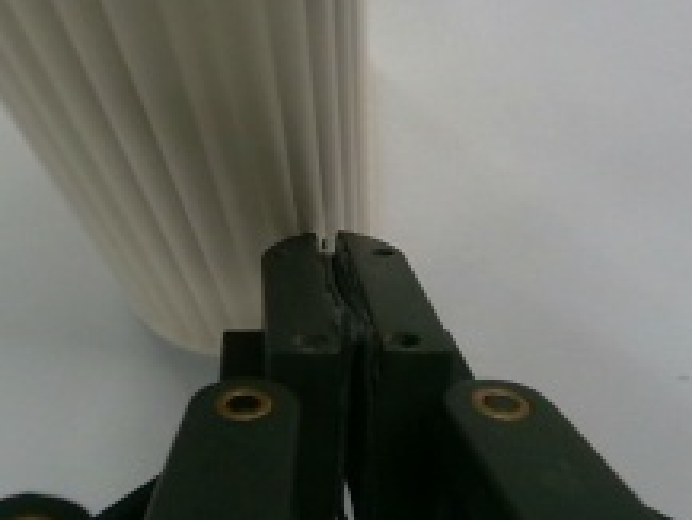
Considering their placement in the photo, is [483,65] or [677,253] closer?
[677,253]

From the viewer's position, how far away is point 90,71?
0.070m

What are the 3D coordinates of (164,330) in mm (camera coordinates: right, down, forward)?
(-37, 14, 136)

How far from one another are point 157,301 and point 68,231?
0.057m

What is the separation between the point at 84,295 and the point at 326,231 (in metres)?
0.072

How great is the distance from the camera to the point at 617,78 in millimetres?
172

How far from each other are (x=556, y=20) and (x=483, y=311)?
3.33 inches

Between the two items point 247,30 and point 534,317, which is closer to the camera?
point 247,30

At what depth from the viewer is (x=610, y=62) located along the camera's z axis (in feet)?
0.573

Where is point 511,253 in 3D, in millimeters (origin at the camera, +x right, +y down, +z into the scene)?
(34, -1, 150)

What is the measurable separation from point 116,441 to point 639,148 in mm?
129

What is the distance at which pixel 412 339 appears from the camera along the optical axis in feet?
0.253

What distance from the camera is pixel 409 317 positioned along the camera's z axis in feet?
0.264

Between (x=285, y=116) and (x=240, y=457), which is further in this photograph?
(x=285, y=116)

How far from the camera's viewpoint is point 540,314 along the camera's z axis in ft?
0.470

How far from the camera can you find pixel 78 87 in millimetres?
72

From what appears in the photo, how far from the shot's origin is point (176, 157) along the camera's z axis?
80 mm

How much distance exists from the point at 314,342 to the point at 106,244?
4.0cm

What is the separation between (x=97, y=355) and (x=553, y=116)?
0.381 feet

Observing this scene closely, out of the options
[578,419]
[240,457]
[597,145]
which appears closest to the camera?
[240,457]

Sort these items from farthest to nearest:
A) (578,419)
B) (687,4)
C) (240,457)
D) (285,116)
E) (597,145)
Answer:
(687,4)
(597,145)
(578,419)
(285,116)
(240,457)

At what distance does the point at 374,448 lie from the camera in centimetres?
7.6

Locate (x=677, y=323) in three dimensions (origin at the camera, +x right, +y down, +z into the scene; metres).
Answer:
(0.063, 0.012, 0.142)
